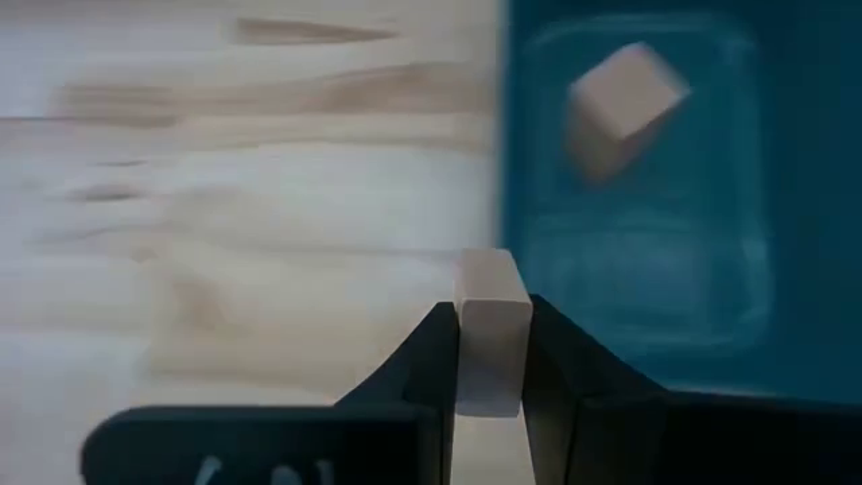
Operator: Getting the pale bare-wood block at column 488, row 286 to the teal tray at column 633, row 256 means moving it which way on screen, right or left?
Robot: right
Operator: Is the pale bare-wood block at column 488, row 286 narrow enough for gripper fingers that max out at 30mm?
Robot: yes
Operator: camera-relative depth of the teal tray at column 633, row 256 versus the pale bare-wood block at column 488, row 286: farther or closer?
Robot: farther
